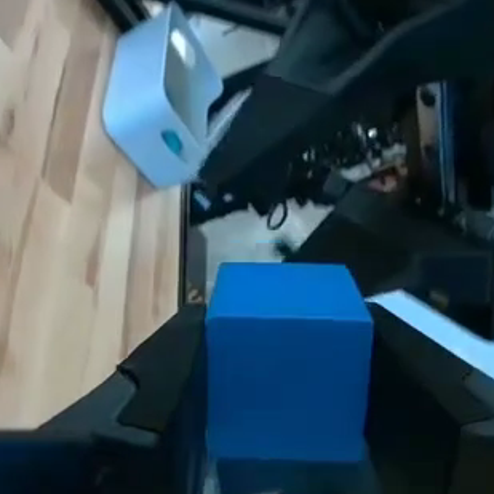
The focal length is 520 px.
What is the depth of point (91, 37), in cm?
59.0
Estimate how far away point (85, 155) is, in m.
0.510
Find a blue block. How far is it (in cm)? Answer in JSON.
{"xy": [288, 322], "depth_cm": 9.0}
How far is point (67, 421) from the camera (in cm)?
6.0
